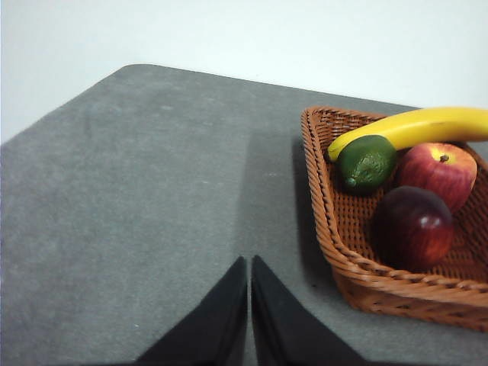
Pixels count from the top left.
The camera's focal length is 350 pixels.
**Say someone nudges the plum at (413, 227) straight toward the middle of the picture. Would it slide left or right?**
Left.

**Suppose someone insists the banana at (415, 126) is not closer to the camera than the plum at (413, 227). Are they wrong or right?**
Right.

